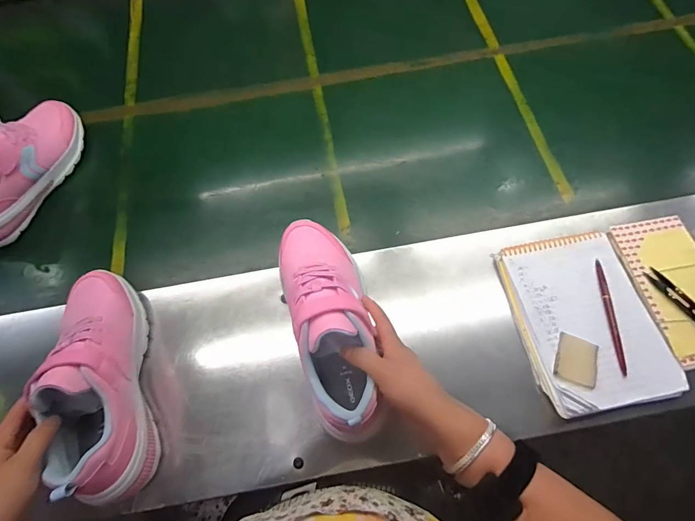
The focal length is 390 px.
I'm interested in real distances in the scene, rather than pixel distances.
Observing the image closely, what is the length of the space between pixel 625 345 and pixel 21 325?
943 mm

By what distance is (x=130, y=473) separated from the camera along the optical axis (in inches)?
16.02

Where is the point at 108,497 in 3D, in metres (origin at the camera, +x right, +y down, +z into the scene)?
(-0.238, 0.236, 0.390)

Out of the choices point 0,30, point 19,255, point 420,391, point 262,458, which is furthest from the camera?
point 0,30

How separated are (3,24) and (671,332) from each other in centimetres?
133.0

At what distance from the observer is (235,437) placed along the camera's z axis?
466 millimetres

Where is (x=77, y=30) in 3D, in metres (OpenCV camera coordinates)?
(-0.610, -0.518, 0.876)

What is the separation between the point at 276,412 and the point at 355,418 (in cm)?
16.0

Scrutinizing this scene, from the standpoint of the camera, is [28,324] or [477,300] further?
[477,300]

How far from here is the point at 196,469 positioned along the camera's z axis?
1.507 feet

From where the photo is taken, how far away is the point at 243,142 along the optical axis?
78.1 cm

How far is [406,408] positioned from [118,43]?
41.95 inches

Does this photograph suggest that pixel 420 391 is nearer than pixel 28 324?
Yes

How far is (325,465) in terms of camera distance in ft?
1.475

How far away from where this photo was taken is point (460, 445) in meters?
0.356

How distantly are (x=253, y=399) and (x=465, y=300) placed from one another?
25.73 inches

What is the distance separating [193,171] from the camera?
709 mm

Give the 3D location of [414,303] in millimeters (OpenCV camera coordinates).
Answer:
(172, 111, 1009)

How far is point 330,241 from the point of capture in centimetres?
49.5

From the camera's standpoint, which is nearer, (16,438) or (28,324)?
(16,438)

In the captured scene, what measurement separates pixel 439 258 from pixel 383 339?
1.907ft

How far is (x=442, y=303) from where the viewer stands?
1.003 metres

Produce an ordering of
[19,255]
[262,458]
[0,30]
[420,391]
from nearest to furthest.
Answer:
[420,391] < [262,458] < [19,255] < [0,30]
